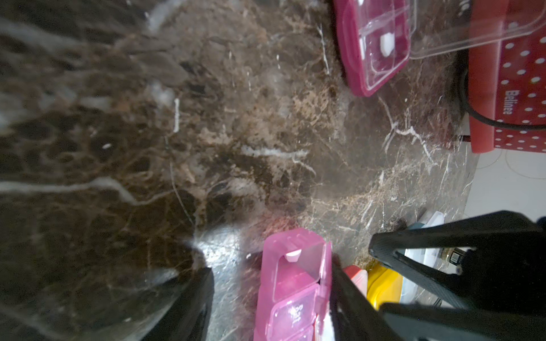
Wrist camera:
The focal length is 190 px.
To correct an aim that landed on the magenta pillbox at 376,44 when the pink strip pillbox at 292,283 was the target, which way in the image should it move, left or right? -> left
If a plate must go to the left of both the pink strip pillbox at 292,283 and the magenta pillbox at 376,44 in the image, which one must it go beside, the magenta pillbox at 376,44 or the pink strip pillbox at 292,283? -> the pink strip pillbox
